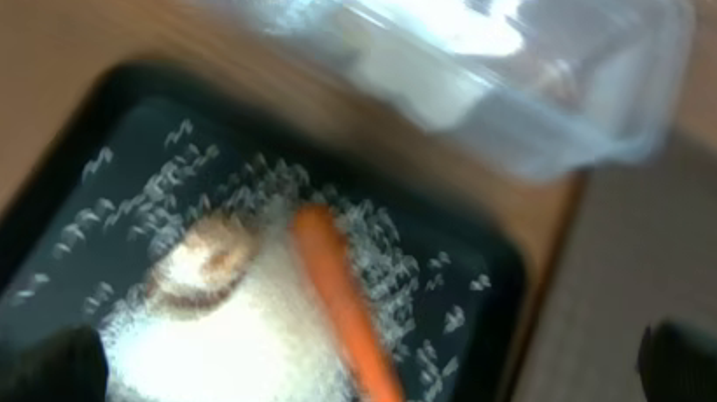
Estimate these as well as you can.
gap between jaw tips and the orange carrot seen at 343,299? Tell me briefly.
The gap is 0.226 metres.
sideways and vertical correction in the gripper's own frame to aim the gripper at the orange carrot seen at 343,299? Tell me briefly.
Move 0.017 metres to the left and 0.141 metres down.
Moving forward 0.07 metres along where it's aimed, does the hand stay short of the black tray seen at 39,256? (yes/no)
yes
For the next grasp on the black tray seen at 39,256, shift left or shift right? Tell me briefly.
My answer: left.
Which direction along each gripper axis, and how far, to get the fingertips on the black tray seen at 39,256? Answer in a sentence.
Move the gripper 0.180 metres to the left, 0.112 metres down and 0.176 metres forward.
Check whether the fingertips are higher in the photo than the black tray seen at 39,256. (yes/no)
No.
